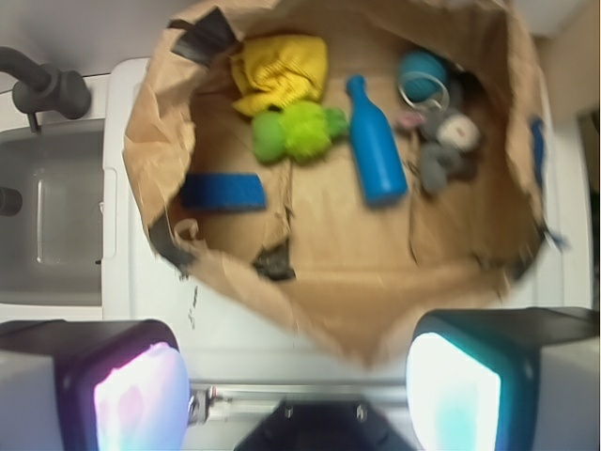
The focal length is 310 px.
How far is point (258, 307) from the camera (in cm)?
14.3
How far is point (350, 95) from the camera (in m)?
0.268
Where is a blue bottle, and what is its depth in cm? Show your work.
Position in the image: (382, 178)
Edge pixels: (351, 144), (392, 134)
Size in the image = √((392 - 351)² + (144 - 134)²) = 42 px
True size ≈ 3.2 cm
Depth = focal length × true size / size in the image = 310 × 3.2 / 42 = 23.6 cm
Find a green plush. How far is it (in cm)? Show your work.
Position in the image: (299, 132)
Edge pixels: (253, 147), (344, 118)
Size in the image = √((344 - 253)² + (147 - 118)²) = 96 px
True size ≈ 7.6 cm
Depth = focal length × true size / size in the image = 310 × 7.6 / 96 = 24.5 cm
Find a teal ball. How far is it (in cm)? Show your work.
Position in the image: (423, 61)
Edge pixels: (423, 51), (423, 101)
Size in the image = 101 - 51 = 50 px
True size ≈ 3.8 cm
Depth = focal length × true size / size in the image = 310 × 3.8 / 50 = 23.6 cm
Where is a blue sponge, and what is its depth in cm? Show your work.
Position in the image: (205, 192)
Edge pixels: (222, 174), (222, 210)
Size in the image = 210 - 174 = 36 px
True size ≈ 3.0 cm
Depth = focal length × true size / size in the image = 310 × 3.0 / 36 = 25.8 cm
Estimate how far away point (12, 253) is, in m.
0.336
